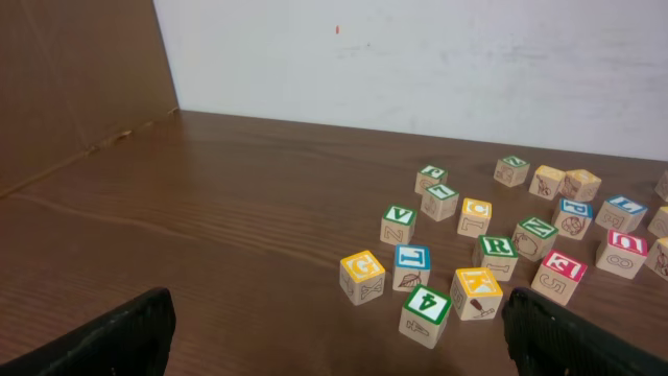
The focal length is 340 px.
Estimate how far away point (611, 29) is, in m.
0.459
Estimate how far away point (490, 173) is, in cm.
48.6
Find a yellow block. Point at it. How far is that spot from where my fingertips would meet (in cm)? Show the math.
Where the fingertips would meet: at (333, 308), depth ≈ 9.5 cm
Yellow block: at (362, 266), depth ≈ 29.3 cm
Ahead = object depth - fingertip depth = 29.3 - 9.5 = 19.8 cm
Right of the fingertips ≈ 2.3 cm
Down from the fingertips ≈ 3.4 cm
Distance = √(ahead² + right² + down²) = √(19.8² + 2.3² + 3.4²) = 20.2 cm
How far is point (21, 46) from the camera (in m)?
0.438
